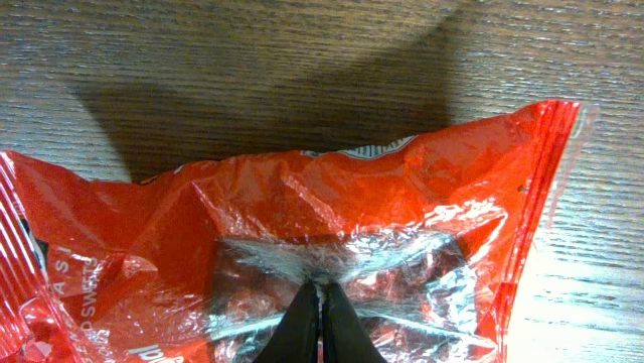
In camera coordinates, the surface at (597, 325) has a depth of 5 inches.
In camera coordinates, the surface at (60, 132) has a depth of 4 inches.
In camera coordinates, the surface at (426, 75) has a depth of 4 inches.
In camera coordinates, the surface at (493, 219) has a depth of 3 inches.
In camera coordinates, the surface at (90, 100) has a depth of 4 inches.
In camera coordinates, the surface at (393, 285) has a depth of 4 inches.
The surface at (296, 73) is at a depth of 4 inches.
